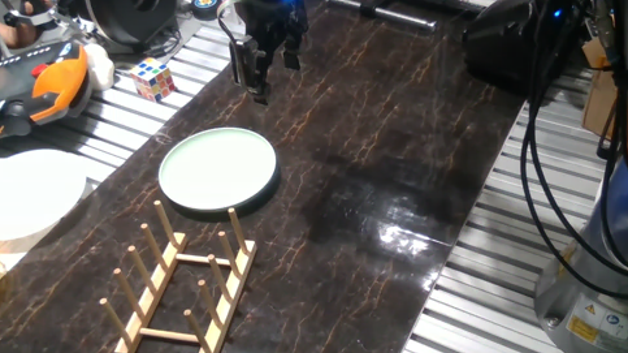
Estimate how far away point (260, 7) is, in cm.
70.2
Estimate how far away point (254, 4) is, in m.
0.701
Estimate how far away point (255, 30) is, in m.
0.726
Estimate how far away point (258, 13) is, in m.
0.709
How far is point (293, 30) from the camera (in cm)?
78.7
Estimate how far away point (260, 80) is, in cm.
76.2
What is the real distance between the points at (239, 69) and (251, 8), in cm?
7.9
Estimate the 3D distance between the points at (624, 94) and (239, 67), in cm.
44.0
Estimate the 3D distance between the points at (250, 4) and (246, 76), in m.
0.085
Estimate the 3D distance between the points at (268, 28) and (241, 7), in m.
0.044
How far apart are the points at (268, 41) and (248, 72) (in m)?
0.050
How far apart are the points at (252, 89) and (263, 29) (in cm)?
8.1
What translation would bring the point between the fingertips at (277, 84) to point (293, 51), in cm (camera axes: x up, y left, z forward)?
4.6, -2.1, 0.4
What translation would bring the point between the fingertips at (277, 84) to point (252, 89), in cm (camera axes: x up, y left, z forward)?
-1.7, 2.6, -5.0
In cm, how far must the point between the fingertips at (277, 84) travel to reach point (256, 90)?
6.1
